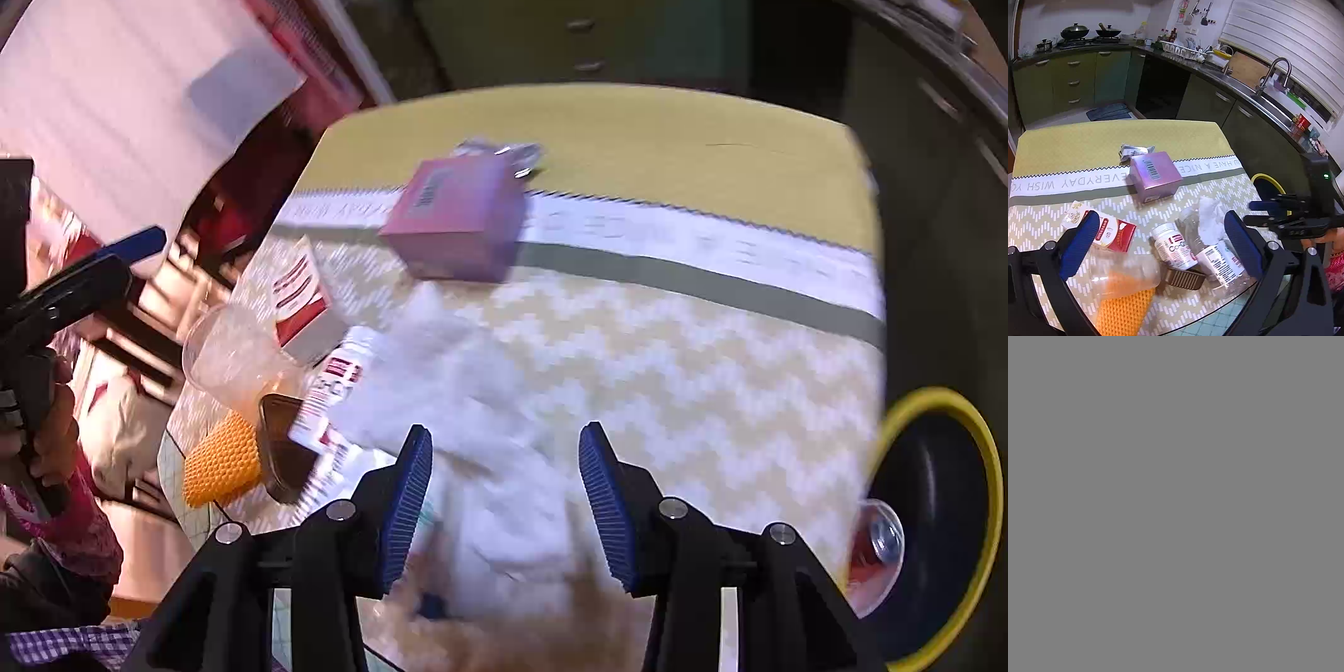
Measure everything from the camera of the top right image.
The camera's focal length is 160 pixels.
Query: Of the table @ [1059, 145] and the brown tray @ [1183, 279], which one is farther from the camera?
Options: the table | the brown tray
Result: the table
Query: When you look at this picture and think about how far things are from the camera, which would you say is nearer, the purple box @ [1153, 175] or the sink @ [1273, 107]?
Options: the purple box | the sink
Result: the purple box
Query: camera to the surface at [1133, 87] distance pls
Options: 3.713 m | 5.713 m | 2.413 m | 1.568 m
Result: 1.568 m
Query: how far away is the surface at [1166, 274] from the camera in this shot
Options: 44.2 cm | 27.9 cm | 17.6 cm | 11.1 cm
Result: 17.6 cm
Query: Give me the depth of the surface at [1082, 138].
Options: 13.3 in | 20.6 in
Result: 13.3 in
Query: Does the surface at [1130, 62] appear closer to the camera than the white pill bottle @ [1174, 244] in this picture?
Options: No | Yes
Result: No
